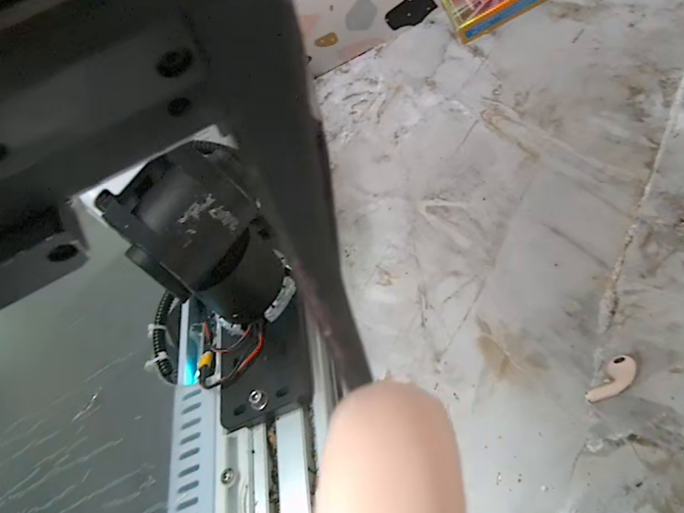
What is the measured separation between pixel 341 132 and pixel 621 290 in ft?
0.984

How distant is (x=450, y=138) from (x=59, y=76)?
0.431 metres

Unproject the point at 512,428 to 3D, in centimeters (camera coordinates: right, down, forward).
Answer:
(10.1, 9.4, 36.1)

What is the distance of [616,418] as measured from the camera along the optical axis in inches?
13.22

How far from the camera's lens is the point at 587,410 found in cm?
34.5

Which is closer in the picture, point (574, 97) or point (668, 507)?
point (668, 507)

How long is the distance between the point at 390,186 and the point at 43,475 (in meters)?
0.350

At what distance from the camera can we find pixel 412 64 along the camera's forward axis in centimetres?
58.8

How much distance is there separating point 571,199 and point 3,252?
1.200 feet

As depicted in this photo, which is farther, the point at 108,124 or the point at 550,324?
the point at 550,324

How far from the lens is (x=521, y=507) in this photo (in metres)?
0.336

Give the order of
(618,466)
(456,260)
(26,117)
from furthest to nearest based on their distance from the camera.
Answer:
1. (456,260)
2. (618,466)
3. (26,117)

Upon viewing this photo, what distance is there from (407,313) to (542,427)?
0.402 feet

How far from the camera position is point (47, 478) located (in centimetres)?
51.4

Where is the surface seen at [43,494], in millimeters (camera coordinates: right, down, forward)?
(-227, 170, 506)

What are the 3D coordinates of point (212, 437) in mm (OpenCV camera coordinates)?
(-90, 120, 457)

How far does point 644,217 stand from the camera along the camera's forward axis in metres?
0.390

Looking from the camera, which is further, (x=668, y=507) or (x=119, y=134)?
(x=668, y=507)

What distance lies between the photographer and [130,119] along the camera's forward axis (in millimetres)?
124

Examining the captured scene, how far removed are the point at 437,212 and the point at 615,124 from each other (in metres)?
0.145

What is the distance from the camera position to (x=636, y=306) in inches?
14.28

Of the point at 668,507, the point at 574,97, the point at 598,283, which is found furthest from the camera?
the point at 574,97

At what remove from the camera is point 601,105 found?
1.489ft
